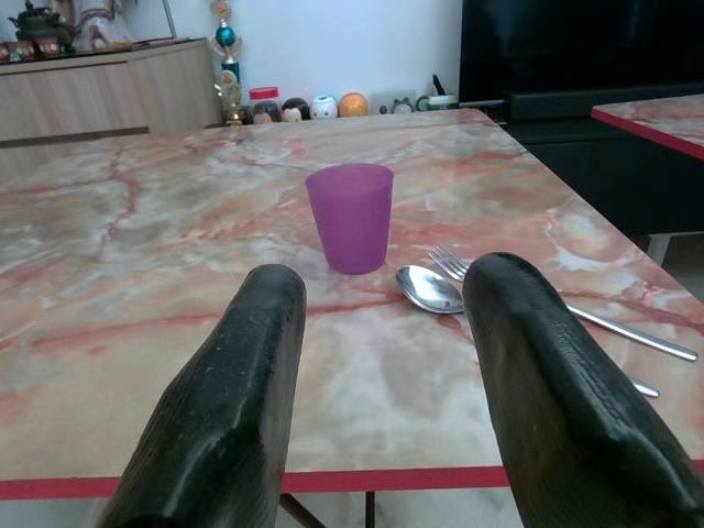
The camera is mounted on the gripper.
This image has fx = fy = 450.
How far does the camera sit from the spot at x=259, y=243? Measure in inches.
18.4 in

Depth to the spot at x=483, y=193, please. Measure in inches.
21.4 in

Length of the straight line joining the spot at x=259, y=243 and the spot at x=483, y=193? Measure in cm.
27.7 cm

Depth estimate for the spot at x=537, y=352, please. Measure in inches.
2.7 in

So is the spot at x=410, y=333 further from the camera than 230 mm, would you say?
yes

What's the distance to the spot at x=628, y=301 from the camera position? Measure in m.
0.331 m

